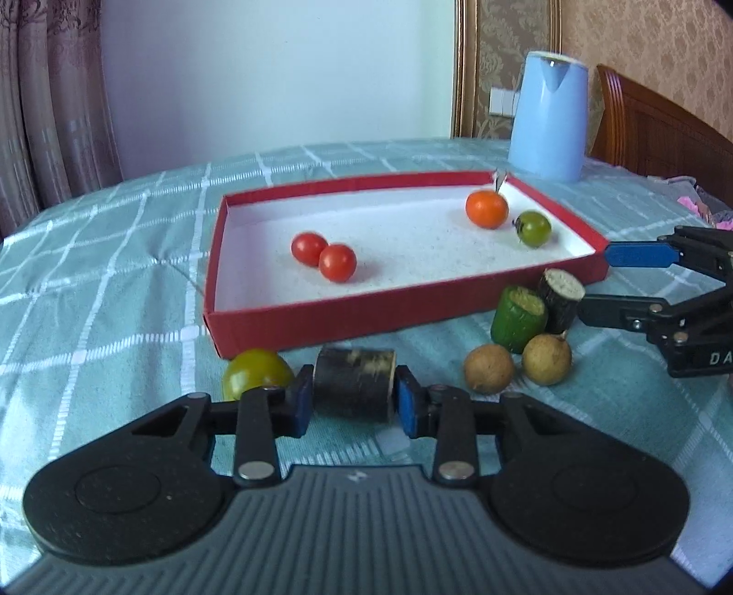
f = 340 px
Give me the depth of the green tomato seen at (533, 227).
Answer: 0.272 m
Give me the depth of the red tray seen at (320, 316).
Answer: 0.175 m
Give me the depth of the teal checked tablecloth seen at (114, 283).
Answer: 0.238 m
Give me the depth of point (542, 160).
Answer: 0.499 m
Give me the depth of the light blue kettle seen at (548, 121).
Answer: 0.463 m
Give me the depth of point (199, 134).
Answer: 1.003 m
